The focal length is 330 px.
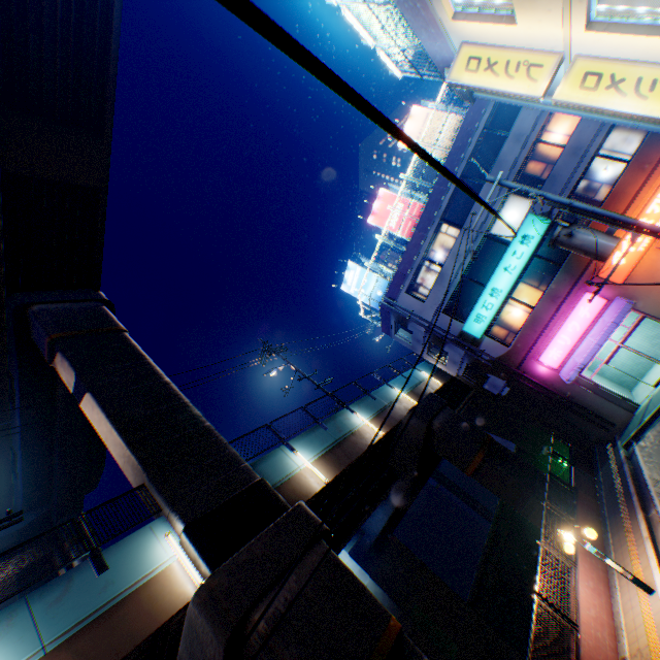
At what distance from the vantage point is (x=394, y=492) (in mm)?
20625

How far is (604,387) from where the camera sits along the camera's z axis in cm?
1827

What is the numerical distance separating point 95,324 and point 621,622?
23.0 m

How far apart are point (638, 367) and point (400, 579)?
20.3 meters

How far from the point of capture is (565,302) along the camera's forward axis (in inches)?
727

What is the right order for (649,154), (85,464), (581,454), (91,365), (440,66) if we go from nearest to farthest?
(440,66)
(91,365)
(649,154)
(581,454)
(85,464)

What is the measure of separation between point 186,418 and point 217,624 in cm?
698

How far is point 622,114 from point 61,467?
1148 inches

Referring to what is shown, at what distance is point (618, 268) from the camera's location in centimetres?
1708

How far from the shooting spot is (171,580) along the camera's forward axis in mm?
8984

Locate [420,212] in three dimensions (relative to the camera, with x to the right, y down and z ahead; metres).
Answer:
(6.64, -8.61, 24.28)

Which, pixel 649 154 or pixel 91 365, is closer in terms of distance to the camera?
pixel 91 365

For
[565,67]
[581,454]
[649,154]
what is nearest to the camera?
[565,67]

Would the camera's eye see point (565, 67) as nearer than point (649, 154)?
Yes

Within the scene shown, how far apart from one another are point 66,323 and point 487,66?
754 inches

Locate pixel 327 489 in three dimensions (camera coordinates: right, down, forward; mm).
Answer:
(-111, 6869, 14227)

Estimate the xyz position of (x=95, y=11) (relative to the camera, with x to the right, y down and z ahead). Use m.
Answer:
(-9.73, -13.19, 13.68)

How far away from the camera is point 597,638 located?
9.21 m

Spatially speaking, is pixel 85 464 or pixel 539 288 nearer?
pixel 539 288

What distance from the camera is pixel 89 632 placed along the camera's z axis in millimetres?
7586

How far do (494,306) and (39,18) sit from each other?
82.1 ft

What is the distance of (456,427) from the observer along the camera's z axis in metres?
19.6

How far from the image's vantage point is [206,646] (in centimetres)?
840
